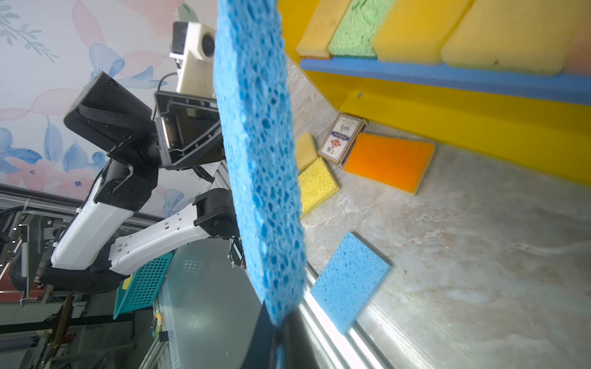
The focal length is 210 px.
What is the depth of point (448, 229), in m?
0.261
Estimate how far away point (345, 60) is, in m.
0.266
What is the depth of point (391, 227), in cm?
30.8
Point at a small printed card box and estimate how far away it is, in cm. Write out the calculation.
Location: (342, 138)
Endpoints: (329, 160), (354, 117)
Span in the image = √((354 - 329)² + (160 - 117)²) = 50 px
Real span ≈ 8.8 cm
Depth = focal length × real span / span in the image = 210 × 8.8 / 50 = 37.0 cm
